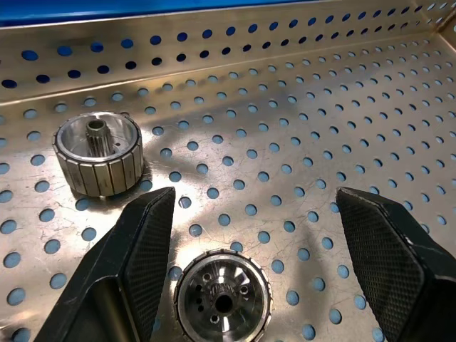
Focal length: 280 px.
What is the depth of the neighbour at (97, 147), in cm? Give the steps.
Physical size ~ 3.9 cm
Edge pixels: (94, 112), (102, 196)
Size in the image = sqrt((102 - 94)**2 + (196 - 112)**2) = 84 px
Distance = focal length * physical size / size in the image = 280 * 3.9 / 84 = 13.0 cm
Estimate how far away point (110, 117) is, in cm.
13.0
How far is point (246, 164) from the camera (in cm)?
15.7
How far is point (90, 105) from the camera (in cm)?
15.9
